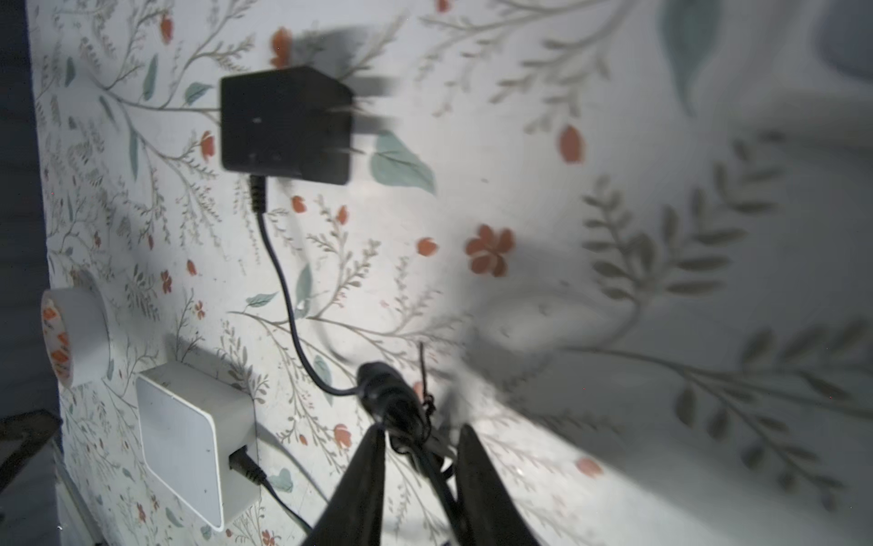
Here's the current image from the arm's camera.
To hide the black adapter near (285, 125), which half of the photo should you cover, the right or left?

left

After exchanging the positions of the black adapter near (285, 125) and the black plug near (240, 461), would the camera see the black plug near (240, 461) as the nearer of the two?

yes

Compared with the black plug near (240, 461), does the black adapter near (285, 125) need the focus ring turned more toward infinity?

no

Which direction, right or left, in the camera's frame, would you tell someone to slide the gripper so it sits level with the black plug near (240, 461) side to side?

left

